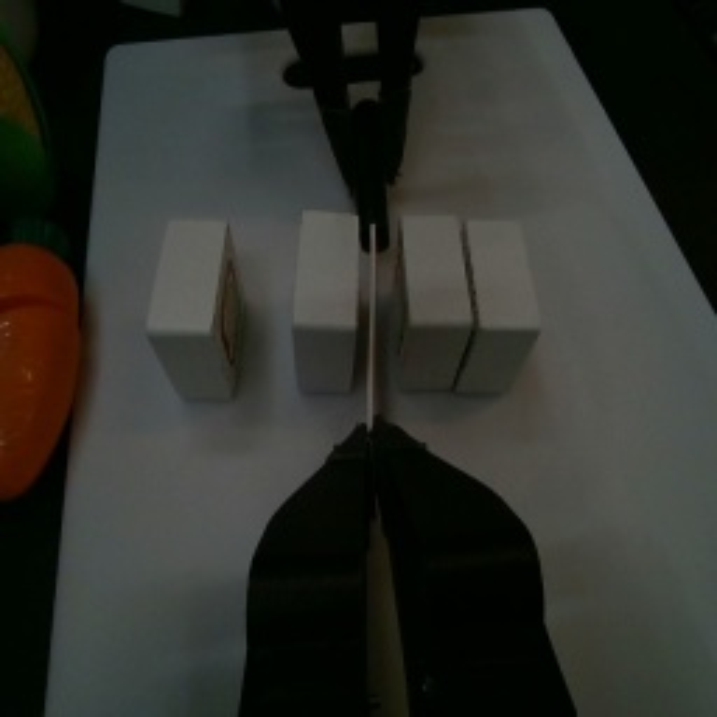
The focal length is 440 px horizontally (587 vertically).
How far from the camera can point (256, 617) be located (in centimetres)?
7.0
